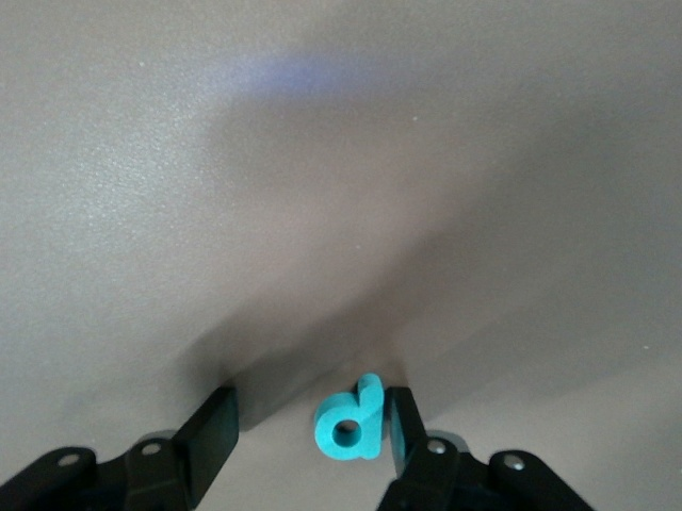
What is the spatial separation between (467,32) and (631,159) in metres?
0.07

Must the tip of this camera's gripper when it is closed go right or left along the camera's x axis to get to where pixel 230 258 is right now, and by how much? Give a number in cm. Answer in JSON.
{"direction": "left", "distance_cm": 2.6}

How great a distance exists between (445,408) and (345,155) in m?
0.10

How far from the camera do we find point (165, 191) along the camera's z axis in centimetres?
12.9

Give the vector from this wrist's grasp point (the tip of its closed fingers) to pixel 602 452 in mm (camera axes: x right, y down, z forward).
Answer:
(115, 19, 0)

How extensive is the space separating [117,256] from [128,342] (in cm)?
3.1

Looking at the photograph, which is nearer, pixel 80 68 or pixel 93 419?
pixel 80 68

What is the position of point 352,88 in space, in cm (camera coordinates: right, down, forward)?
(0.3, -5.0, 12.2)

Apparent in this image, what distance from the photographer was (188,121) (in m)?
0.12

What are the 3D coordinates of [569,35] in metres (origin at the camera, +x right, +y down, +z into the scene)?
(0.066, -0.065, 0.120)

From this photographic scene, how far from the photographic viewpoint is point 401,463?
0.418ft

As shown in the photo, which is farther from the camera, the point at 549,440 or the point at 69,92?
the point at 549,440

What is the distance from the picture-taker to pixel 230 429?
149 millimetres

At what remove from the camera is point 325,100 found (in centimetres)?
12.3

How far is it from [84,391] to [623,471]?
21.3cm

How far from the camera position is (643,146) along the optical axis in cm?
13.0

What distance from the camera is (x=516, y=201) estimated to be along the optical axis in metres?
0.13

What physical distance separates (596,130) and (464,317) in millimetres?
73

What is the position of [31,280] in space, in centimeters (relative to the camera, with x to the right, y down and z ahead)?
(-10.4, 0.8, 13.6)

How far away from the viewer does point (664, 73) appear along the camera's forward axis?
124 millimetres

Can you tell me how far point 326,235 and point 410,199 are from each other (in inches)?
1.16

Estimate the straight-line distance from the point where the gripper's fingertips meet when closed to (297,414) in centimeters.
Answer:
1.2

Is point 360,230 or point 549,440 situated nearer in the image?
point 360,230

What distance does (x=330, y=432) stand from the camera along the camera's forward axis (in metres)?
0.15

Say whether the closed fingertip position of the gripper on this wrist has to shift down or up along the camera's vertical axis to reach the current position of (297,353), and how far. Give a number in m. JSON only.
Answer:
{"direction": "up", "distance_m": 0.025}
